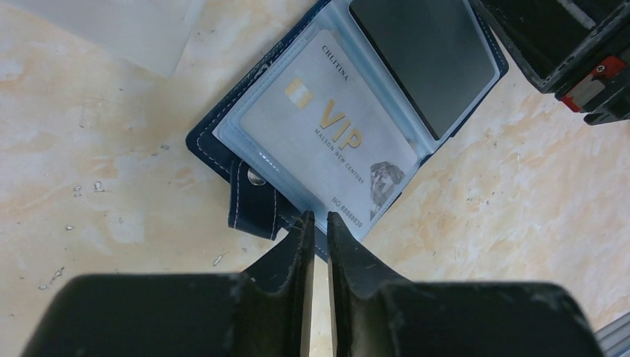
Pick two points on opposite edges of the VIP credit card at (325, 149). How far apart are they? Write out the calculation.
Physical size ≈ 5.4 cm
Edge pixels: (298, 179), (375, 97)
Apparent size = √((375 − 298)² + (179 − 97)²) = 112 px
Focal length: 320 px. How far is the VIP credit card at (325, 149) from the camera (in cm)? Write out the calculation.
Depth = focal length × physical size / apparent size = 320 × 5.4 / 112 = 15.4 cm
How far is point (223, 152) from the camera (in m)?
0.133
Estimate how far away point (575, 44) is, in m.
0.115
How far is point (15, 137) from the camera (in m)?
0.108
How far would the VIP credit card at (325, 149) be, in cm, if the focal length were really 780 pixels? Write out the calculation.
Depth = focal length × physical size / apparent size = 780 × 5.4 / 112 = 37.6 cm
